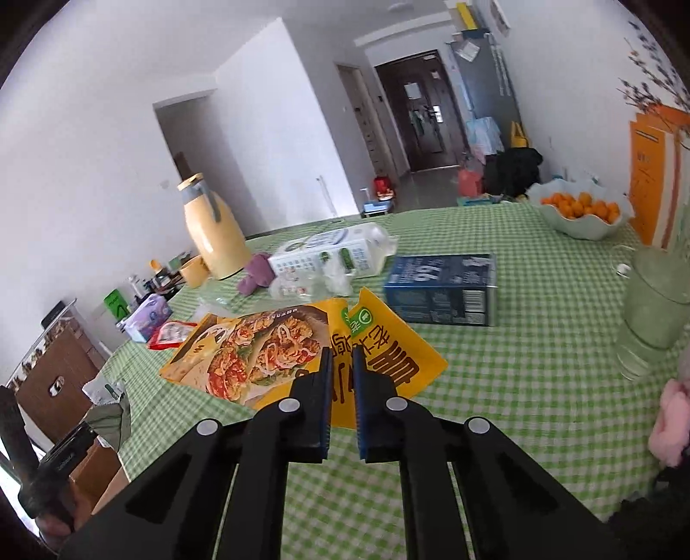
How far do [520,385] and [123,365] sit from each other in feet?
2.688

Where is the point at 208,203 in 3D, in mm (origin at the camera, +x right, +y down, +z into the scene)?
(-364, -224, 633)

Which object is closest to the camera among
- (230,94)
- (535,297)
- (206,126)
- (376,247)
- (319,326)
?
(319,326)

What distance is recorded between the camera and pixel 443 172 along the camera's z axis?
3803 millimetres

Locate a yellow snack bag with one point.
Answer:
(268,353)

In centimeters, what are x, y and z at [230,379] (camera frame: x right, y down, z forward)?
(-6.7, 5.6, 14.2)

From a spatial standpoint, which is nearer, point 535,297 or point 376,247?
point 535,297

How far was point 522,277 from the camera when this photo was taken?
308 millimetres

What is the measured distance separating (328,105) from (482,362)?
10.246ft

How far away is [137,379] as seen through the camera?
42.5 centimetres

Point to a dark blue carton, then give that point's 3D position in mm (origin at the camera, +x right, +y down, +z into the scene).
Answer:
(444, 289), at (109, 4, 270)

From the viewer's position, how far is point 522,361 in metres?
0.214

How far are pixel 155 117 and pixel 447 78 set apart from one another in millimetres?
4352

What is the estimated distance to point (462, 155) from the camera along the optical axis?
3.913m

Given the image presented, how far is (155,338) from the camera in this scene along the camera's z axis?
1.036 feet

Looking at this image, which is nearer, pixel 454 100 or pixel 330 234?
pixel 330 234

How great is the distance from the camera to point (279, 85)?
234.5 cm

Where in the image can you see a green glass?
[655,297]

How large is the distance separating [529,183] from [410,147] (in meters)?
3.519

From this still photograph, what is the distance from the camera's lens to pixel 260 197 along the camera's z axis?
3.519 m
